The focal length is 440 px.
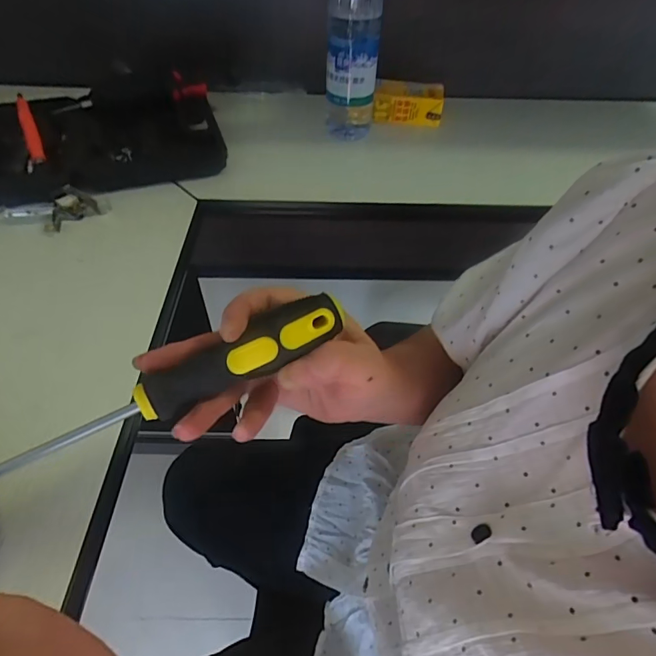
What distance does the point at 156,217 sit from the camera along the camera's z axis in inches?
19.27

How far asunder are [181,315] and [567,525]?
0.54 m

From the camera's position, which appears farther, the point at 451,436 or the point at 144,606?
the point at 144,606

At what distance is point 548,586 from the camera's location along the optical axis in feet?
0.62

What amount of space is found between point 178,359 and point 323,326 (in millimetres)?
72

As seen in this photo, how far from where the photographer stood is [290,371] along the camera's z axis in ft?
0.70

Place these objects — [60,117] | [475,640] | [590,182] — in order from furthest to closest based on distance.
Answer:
[60,117] > [590,182] > [475,640]

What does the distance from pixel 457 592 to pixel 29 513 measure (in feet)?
0.83

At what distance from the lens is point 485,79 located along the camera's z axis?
64.4 cm

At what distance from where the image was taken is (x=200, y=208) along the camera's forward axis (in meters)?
0.50

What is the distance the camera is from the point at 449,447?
0.27 metres

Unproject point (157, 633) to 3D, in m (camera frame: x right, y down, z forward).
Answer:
(-0.325, 0.579, 0.836)

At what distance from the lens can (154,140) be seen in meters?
0.55

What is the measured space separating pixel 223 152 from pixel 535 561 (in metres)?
0.50

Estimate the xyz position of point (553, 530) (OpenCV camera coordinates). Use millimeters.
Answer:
(108, 97, 212)

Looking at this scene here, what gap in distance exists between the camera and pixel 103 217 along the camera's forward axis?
18.65 inches

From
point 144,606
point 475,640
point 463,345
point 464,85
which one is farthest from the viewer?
point 144,606

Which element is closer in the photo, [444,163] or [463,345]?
[463,345]

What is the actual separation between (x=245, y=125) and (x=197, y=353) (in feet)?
1.67

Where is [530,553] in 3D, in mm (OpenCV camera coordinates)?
(96, 107, 210)

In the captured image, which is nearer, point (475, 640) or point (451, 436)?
point (475, 640)

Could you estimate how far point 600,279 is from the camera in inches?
9.33

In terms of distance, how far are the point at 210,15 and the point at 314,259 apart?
377 mm
